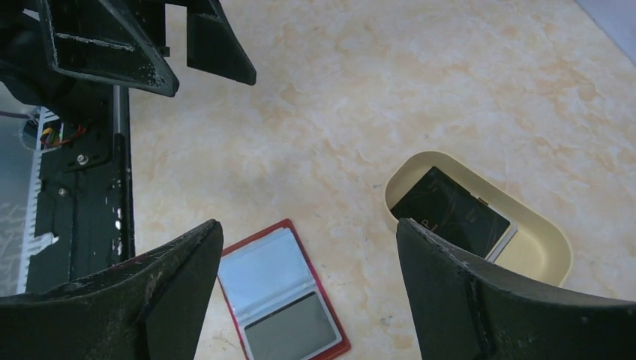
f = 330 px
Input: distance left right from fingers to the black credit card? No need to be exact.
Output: 14 centimetres right
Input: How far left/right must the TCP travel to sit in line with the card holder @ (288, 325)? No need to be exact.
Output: 3 centimetres left
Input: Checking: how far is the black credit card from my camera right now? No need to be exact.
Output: ~37 centimetres
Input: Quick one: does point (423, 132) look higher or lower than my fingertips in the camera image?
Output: higher
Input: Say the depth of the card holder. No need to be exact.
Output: ~34 centimetres
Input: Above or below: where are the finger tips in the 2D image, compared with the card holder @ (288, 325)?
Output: above
